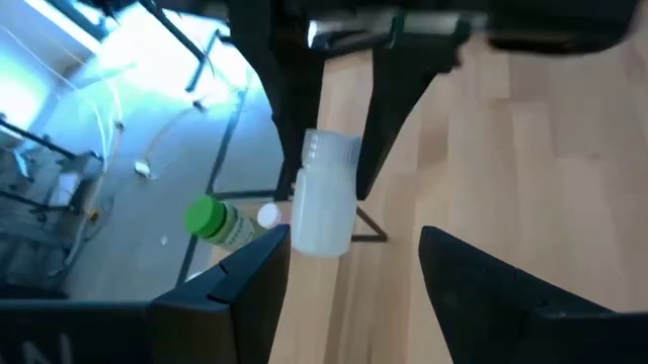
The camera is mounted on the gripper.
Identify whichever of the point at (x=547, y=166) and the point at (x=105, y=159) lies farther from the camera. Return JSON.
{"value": "point at (x=105, y=159)"}
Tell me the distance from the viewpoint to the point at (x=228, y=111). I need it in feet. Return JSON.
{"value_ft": 6.5}
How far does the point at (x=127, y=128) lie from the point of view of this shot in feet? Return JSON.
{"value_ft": 8.0}
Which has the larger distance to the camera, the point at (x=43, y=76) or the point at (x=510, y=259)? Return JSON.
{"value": "point at (x=43, y=76)"}
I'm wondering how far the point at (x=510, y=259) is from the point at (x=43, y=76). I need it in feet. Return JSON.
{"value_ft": 13.2}
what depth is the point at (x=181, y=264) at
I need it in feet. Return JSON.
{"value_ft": 5.4}
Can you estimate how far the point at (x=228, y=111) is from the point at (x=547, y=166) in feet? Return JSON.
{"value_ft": 6.0}
